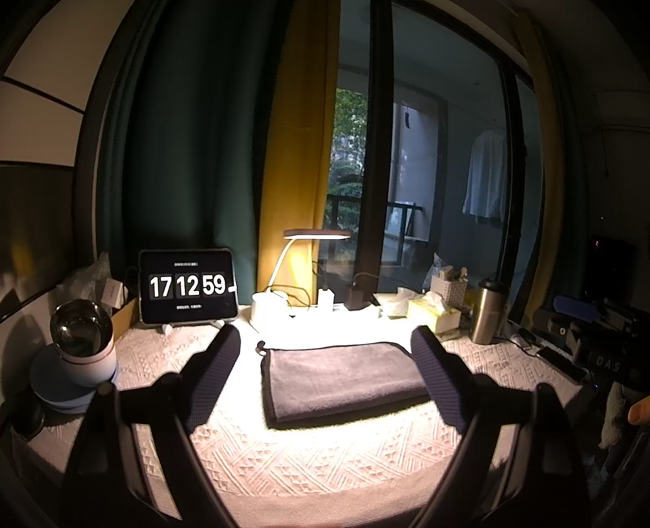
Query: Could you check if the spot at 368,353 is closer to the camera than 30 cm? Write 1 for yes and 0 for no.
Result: 0
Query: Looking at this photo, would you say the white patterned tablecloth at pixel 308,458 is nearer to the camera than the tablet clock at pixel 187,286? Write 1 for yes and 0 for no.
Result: 1
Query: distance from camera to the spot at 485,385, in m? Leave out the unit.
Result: 0.065
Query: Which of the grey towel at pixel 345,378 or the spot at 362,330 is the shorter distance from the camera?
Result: grey towel at pixel 345,378
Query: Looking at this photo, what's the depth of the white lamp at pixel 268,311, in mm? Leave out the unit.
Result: 581
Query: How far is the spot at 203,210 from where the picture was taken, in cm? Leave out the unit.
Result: 57.6
